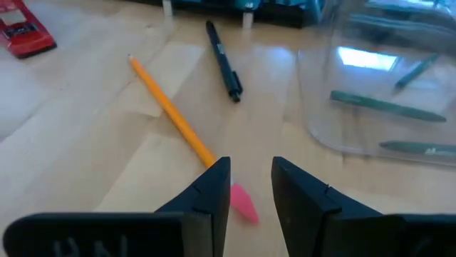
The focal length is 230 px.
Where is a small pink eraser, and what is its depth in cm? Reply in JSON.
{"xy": [244, 203], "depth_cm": 13.7}
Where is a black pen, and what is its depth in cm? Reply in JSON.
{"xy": [224, 61], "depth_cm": 22.3}
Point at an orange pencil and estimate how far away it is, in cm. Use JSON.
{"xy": [172, 111], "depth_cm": 18.2}
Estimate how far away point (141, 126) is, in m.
0.177
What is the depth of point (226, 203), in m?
0.088
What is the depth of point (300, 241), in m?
0.073
